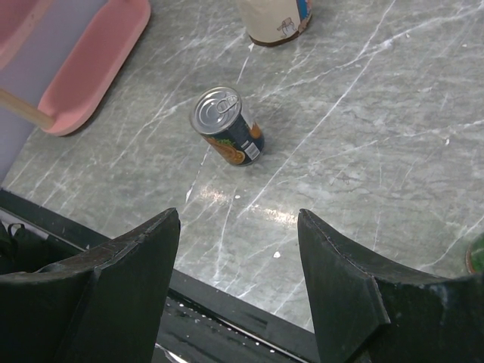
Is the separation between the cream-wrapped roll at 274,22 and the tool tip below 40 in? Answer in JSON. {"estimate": true}
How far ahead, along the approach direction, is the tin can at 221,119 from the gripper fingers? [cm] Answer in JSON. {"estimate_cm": 22.2}
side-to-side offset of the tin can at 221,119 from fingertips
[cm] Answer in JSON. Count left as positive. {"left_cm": 3.0}
